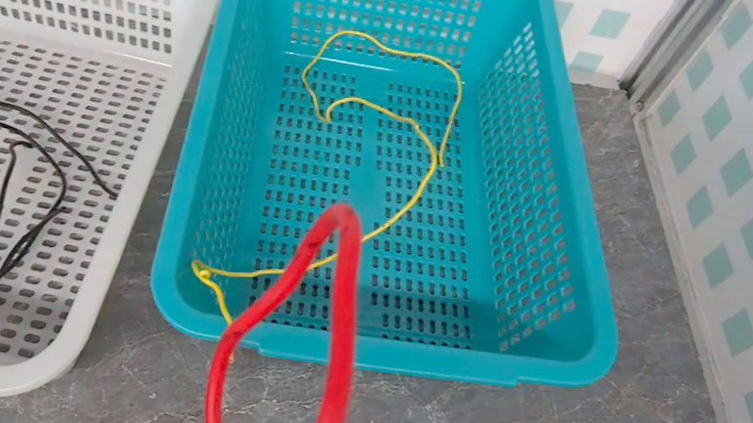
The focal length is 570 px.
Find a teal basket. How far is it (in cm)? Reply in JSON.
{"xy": [578, 362], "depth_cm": 31.9}
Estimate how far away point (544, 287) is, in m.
0.387
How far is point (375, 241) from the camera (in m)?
0.464
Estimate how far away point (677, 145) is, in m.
0.598
